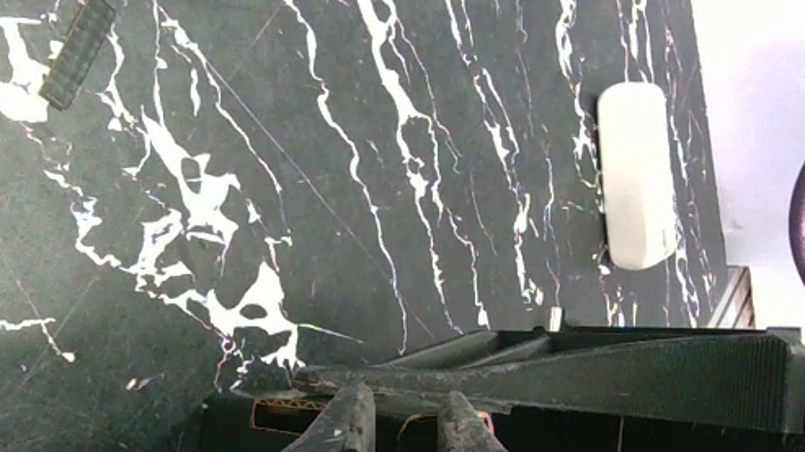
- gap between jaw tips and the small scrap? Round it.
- 12 centimetres
